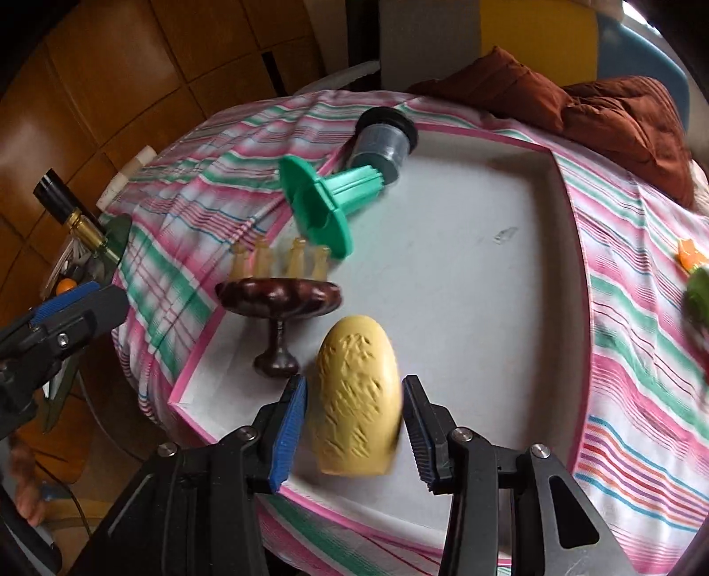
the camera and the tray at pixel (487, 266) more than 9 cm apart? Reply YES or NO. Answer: YES
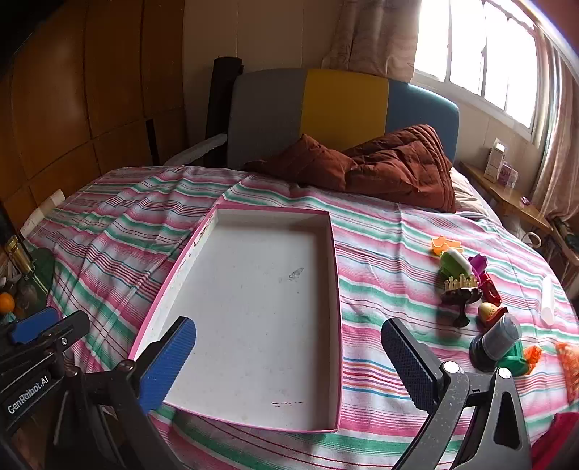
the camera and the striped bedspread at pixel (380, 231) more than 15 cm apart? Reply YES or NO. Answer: YES
